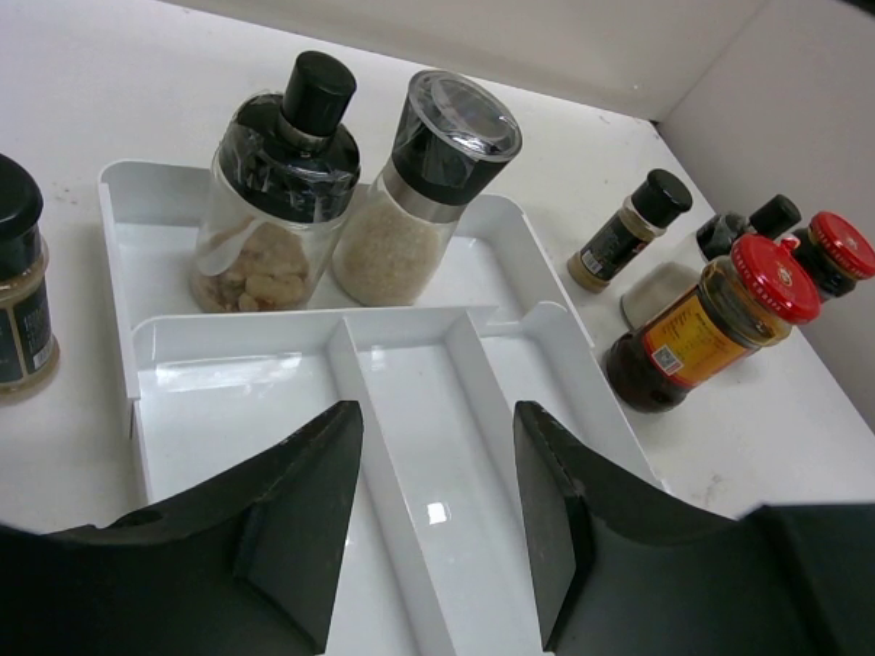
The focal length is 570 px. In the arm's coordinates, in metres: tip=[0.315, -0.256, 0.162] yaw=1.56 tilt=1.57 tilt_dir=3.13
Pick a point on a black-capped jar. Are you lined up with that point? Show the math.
Black-capped jar: pixel (26, 341)
Where the gripper would land if lowered straight down: (292, 572)
Offset right in the picture ≈ -0.125 m
Offset up in the picture ≈ 0.058 m
Picture right, in the arm's axes = (cos(yaw), sin(yaw)) = (cos(1.56), sin(1.56)) = (0.011, 1.000)
Picture up, in the arm's axes = (-sin(yaw), cos(yaw)) = (-1.000, 0.011)
Move = offset right × picture right + offset up × picture up = -0.125 × (0.011, 1.000) + 0.058 × (-1.000, 0.011) = (-0.059, -0.124) m
Goal = tip + move = (0.315, -0.256) + (-0.059, -0.124) = (0.256, -0.380) m
Distance to move = √((-0.059)² + (-0.124)²) = 0.137 m
Lined up (within 0.02 m)? 0.137 ≥ 0.02, so no
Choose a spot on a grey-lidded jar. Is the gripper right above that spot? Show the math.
Grey-lidded jar: pixel (459, 135)
Where the gripper would land if lowered straight down: (292, 572)
Offset right in the picture ≈ 0.011 m
Offset up in the picture ≈ 0.158 m
Picture right, in the arm's axes = (cos(yaw), sin(yaw)) = (cos(1.56), sin(1.56)) = (0.011, 1.000)
Picture up, in the arm's axes = (-sin(yaw), cos(yaw)) = (-1.000, 0.011)
Move = offset right × picture right + offset up × picture up = 0.011 × (0.011, 1.000) + 0.158 × (-1.000, 0.011) = (-0.158, 0.013) m
Goal = tip + move = (0.315, -0.256) + (-0.158, 0.013) = (0.157, -0.243) m
Distance to move = √((-0.158)² + 0.013²) = 0.159 m
Lined up (within 0.02 m)? 0.159 ≥ 0.02, so no
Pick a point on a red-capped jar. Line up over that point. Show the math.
Red-capped jar: pixel (836, 256)
Where the gripper would land if lowered straight down: (292, 572)
Offset right in the picture ≈ 0.340 m
Offset up in the picture ≈ 0.248 m
Picture right, in the arm's axes = (cos(yaw), sin(yaw)) = (cos(1.56), sin(1.56)) = (0.011, 1.000)
Picture up, in the arm's axes = (-sin(yaw), cos(yaw)) = (-1.000, 0.011)
Move = offset right × picture right + offset up × picture up = 0.340 × (0.011, 1.000) + 0.248 × (-1.000, 0.011) = (-0.244, 0.343) m
Goal = tip + move = (0.315, -0.256) + (-0.244, 0.343) = (0.071, 0.087) m
Distance to move = √((-0.244)² + 0.343²) = 0.421 m
Lined up before the move (within 0.02 m)? 0.421 ≥ 0.02, so no
